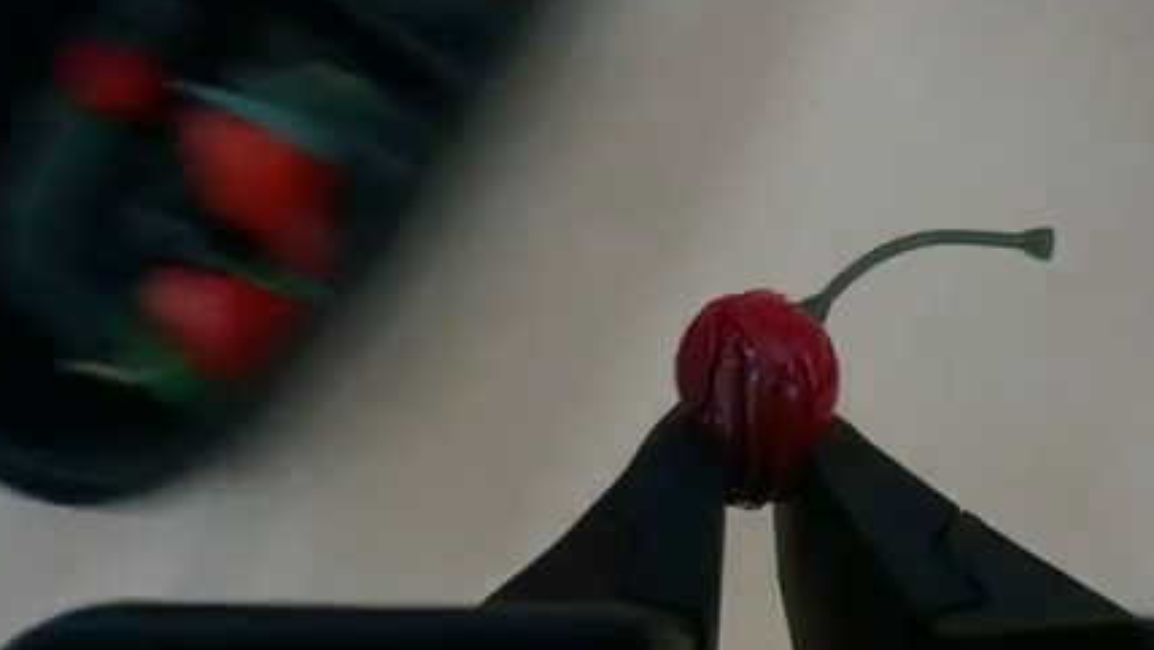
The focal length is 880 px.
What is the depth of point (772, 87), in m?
0.266
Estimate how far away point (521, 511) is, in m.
0.239
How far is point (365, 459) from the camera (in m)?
0.240
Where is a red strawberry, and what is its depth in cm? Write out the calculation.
Location: (222, 319)
Edge pixels: (138, 293), (276, 348)
Span in the image = sqrt((276 - 138)**2 + (348 - 293)**2) = 149 px
Real span ~ 3.8 cm
Depth = focal length * real span / span in the image = 880 * 3.8 / 149 = 22.4 cm
